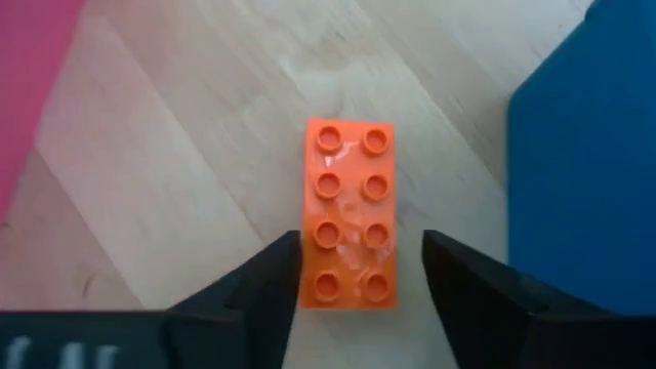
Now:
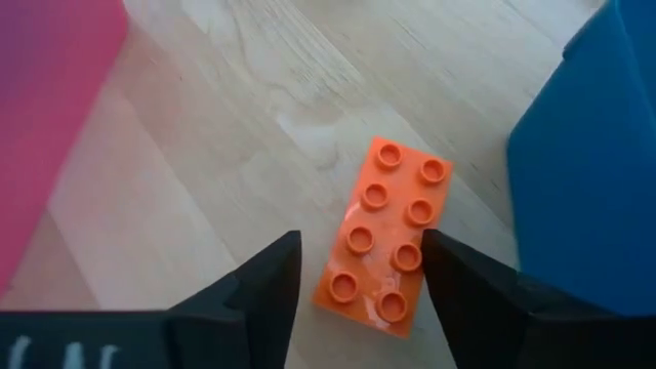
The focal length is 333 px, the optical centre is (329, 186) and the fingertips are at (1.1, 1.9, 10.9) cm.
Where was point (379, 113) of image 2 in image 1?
[387, 63]
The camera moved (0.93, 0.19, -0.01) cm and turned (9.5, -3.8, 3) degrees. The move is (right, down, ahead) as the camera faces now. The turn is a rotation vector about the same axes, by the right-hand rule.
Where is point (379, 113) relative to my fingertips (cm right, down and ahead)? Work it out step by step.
Match in image 1: (387, 63)
Lens distortion: small
Corrected for the turn = (387, 63) rotated by (-9.5, 3.8, -3) degrees = (402, 118)
Disparity in x = 402 - 379 = 23 px
Pixels from centre = 402 - 329 = 73 px
Depth = (focal length · move right - pixels from centre · move ahead) / disparity = (333 · 0.93 - 73 · (-0.01)) / 23 = (309.69 - (-0.73)) / 23 = 310.42 / 23 = 13.5 cm
Right of the camera = (x - centre x) · depth / focal length = (379 - 329) · 13.5 / 333 = 2.0 cm
Down from the camera = (y - centre y) · depth / focal length = (113 - 186) · 13.5 / 333 = -3.0 cm
From the fingertips = (right, down, depth) - fingertips = (2.0, -3.0, 13.5) - (1.1, 1.9, 10.9) = (0.9, -4.9, 2.6) cm
If I closed now, would that point be between the fingertips? no
